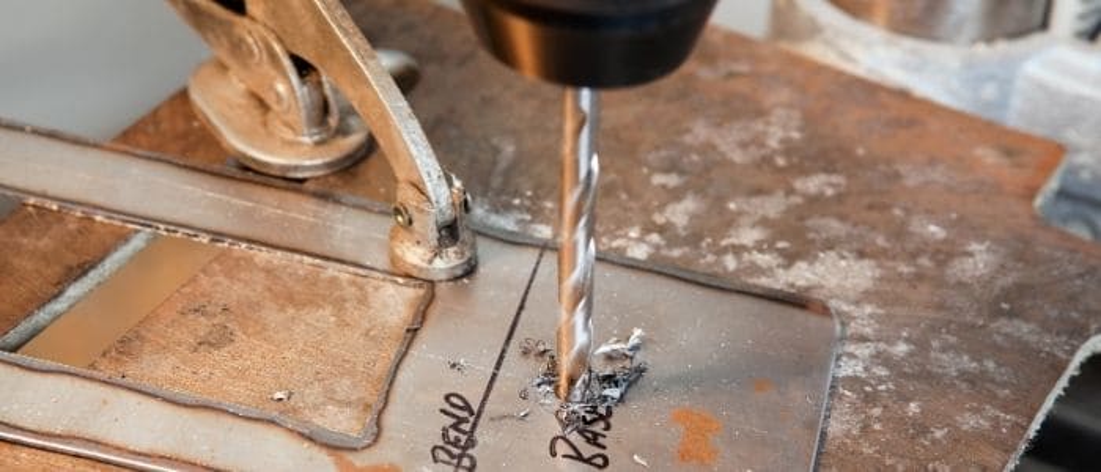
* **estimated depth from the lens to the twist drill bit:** 18 inches
